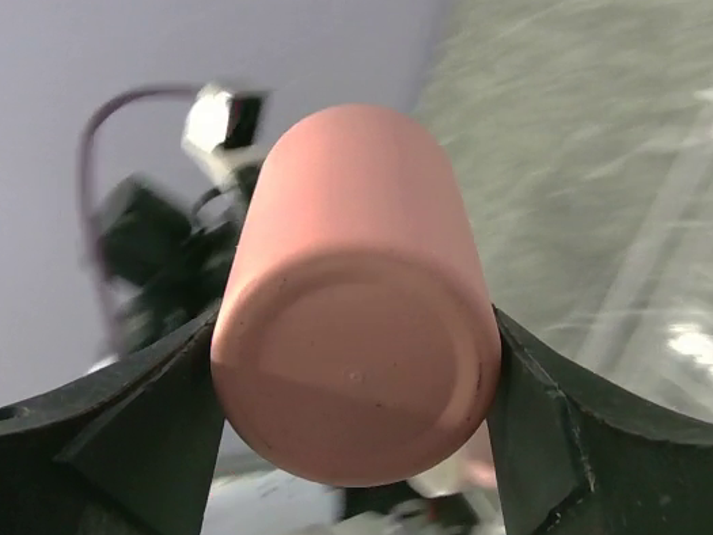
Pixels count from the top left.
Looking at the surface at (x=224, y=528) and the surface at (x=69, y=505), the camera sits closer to the surface at (x=69, y=505).
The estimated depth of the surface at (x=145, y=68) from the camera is 58.7 centimeters.
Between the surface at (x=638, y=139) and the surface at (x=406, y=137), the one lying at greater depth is the surface at (x=638, y=139).
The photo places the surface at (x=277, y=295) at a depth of 10.1 centimeters.
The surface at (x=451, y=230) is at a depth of 11.6 centimeters.
